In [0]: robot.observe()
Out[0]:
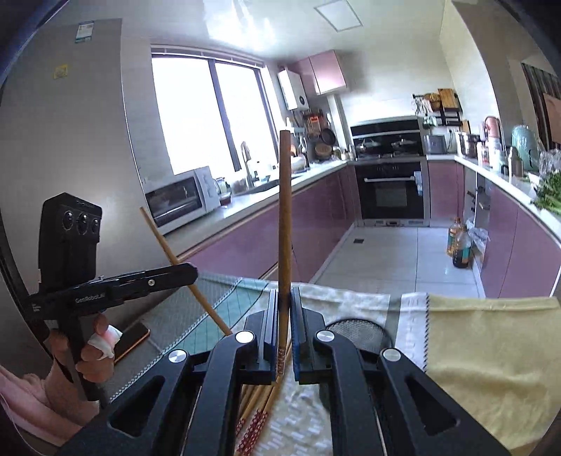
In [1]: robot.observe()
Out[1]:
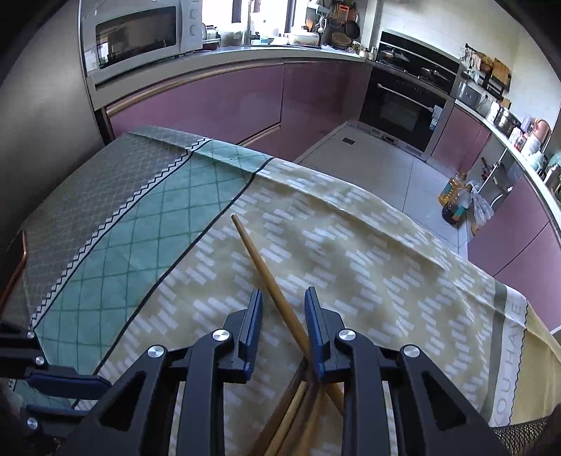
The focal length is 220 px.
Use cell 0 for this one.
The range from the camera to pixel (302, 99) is 7.3 feet.
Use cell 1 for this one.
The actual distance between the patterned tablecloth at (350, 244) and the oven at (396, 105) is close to 7.1 feet.
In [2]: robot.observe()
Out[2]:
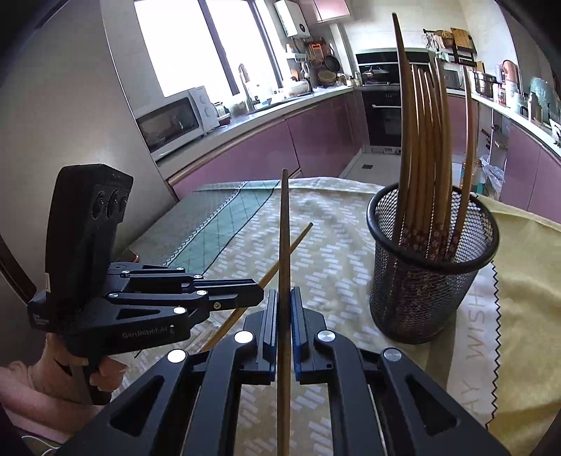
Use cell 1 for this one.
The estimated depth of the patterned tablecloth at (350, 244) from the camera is 0.5 feet.
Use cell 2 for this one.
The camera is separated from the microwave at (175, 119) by 2.4 feet.
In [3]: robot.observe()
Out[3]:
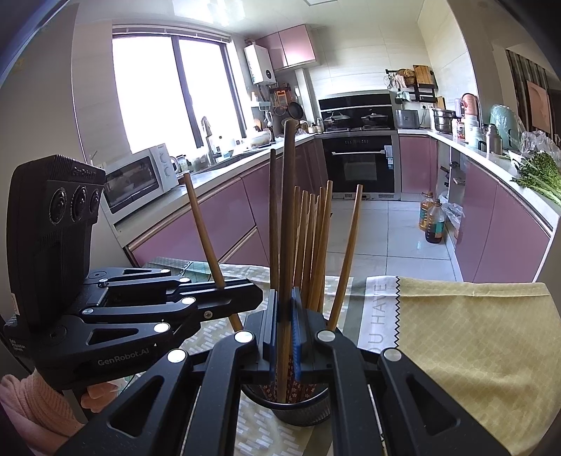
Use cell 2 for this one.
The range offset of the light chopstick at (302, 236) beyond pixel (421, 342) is 0.4 feet.
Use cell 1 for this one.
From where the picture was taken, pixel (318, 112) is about 4.1 feet away.
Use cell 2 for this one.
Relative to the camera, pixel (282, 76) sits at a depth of 6.0 feet.
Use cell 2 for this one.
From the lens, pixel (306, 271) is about 0.7 feet away.
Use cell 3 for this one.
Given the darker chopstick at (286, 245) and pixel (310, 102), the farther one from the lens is pixel (310, 102).
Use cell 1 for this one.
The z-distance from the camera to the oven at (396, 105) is 5.0 feet.
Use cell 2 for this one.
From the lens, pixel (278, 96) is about 5.4 feet away.
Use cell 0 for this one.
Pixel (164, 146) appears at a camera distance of 3.8 feet.
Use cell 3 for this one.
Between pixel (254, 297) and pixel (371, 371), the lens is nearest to pixel (371, 371).
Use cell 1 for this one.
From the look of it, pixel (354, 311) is 0.4 feet from the camera.
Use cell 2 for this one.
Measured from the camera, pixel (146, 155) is 1.5 feet away.
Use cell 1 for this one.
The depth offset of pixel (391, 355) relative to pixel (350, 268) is -0.2 feet.
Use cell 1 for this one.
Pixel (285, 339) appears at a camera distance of 0.4 feet.
